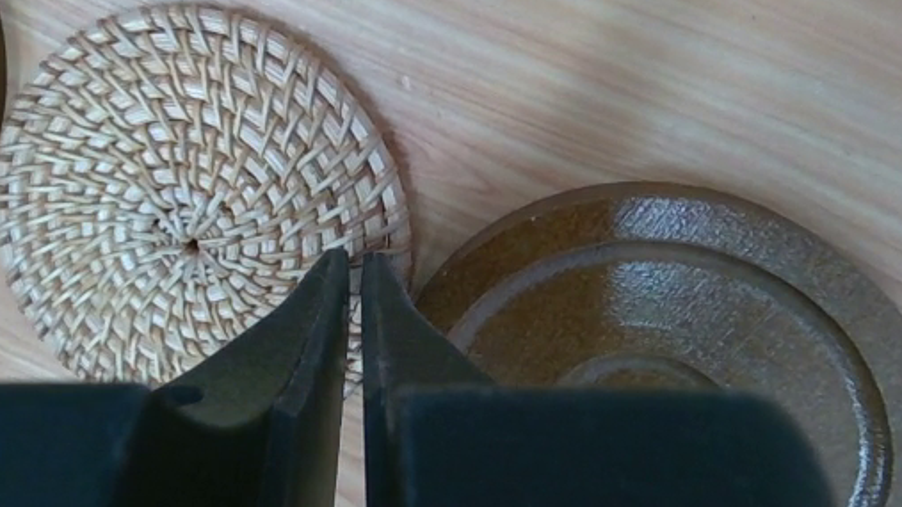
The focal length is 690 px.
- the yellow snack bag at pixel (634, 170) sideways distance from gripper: Not in view
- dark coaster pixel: (692, 344)
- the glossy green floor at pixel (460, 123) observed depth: Not in the image
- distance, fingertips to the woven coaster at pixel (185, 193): 4 centimeters
